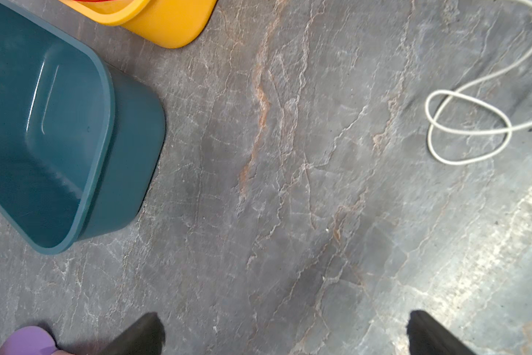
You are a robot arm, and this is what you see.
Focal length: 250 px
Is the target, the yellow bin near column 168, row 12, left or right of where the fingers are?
Left
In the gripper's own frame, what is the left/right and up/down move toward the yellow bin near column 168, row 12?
Left: 0.079m / up: 0.114m
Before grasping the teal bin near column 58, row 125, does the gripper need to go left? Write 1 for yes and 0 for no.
1
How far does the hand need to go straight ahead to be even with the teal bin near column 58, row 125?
0.243m
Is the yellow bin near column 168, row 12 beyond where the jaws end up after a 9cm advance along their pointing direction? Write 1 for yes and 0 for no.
1
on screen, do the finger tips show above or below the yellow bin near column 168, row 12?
Below
